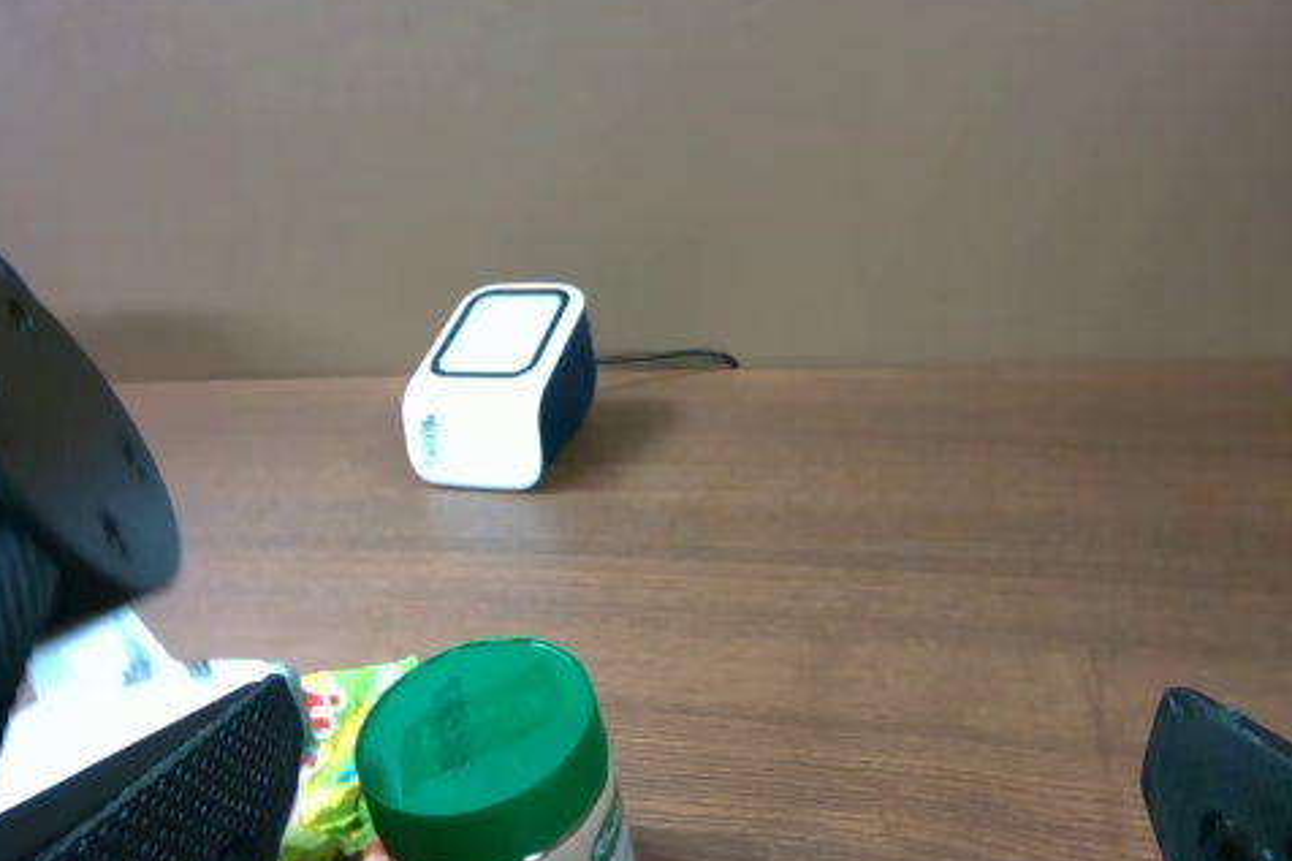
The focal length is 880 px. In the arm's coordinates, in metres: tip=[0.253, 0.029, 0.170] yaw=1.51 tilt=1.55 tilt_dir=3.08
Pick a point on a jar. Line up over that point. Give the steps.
Jar: at (487, 772)
Going straight down, the gripper lands: below the image
Gap right in the image ≈ -0.068 m
Gap up in the image ≈ 0.087 m
Image right, in the arm's axes = (cos(yaw), sin(yaw)) = (cos(1.51), sin(1.51)) = (0.061, 0.998)
Image up, in the arm's axes = (-sin(yaw), cos(yaw)) = (-0.998, 0.061)
Move = gap right * image right + gap up * image up = -0.068 * (0.061, 0.998) + 0.087 * (-0.998, 0.061) = (-0.091, -0.063) m
Target = tip + move = (0.253, 0.029) + (-0.091, -0.063) = (0.162, -0.034) m
Length of the move = sqrt((-0.091)^2 + (-0.063)^2) = 0.111 m
Already lined up (within 0.02 m)? 0.111 >= 0.02, so no
